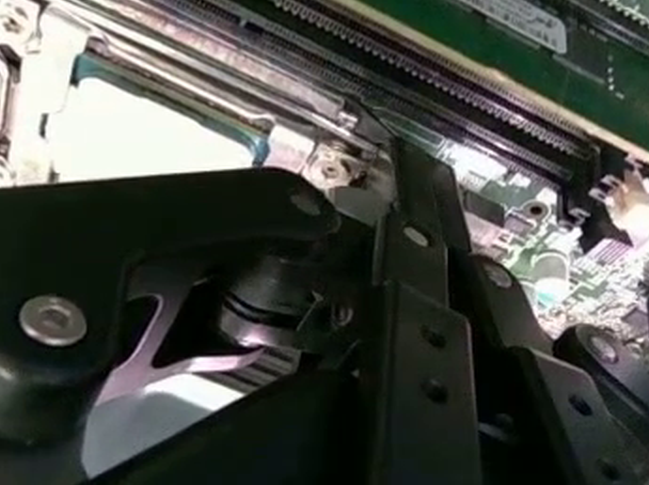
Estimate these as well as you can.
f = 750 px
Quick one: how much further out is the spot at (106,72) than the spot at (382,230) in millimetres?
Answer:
33 millimetres
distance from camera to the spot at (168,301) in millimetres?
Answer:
107 millimetres
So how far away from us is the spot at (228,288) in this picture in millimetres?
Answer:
112 millimetres
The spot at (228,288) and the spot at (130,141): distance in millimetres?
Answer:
66 millimetres
